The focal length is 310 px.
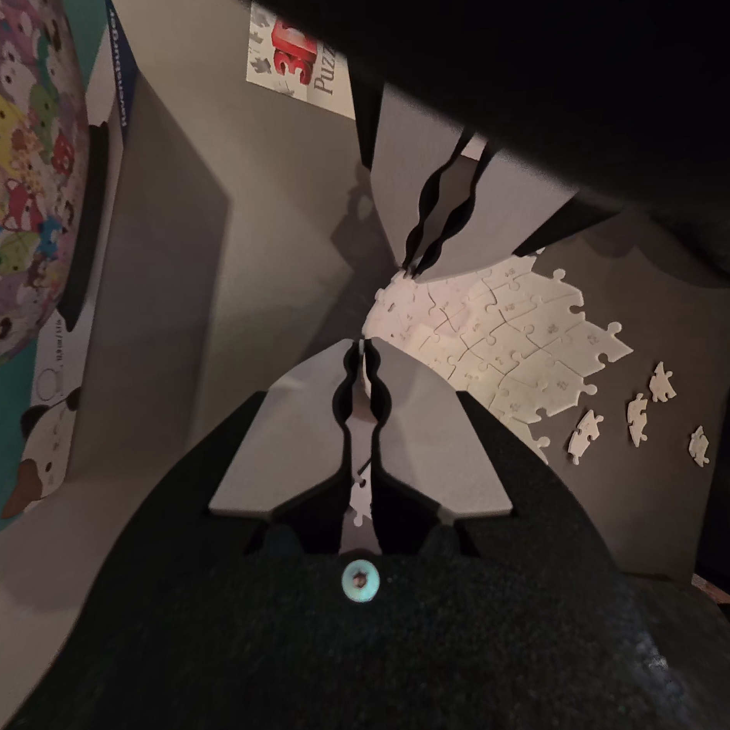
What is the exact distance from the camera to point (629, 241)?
10.26 inches

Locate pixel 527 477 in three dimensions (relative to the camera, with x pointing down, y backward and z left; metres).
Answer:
(0.025, -0.069, -0.036)

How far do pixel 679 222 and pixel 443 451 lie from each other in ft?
1.123

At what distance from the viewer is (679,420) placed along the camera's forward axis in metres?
0.302

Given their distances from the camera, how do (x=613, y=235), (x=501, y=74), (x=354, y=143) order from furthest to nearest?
(x=613, y=235) → (x=354, y=143) → (x=501, y=74)

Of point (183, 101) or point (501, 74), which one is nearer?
point (501, 74)

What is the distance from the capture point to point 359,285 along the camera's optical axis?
18.3 cm

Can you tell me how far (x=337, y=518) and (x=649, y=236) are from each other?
35.2 cm

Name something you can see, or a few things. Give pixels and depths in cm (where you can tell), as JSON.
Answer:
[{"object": "white leaflet", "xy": [300, 62], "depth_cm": 16.3}, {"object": "dark mat", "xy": [596, 515]}, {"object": "puzzle box", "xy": [35, 234], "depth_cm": 9.6}]

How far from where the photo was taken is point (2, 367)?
0.303 feet

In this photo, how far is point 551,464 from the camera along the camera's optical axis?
24.7cm

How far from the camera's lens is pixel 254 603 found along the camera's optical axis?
0.153 feet

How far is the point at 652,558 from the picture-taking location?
30.2cm

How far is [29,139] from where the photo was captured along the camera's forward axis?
0.087m

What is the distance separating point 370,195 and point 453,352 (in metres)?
0.105

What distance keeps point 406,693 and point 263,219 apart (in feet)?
0.593

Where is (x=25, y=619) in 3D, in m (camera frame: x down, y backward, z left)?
(0.114, -0.140, 0.152)

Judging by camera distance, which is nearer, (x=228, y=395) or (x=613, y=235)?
(x=228, y=395)
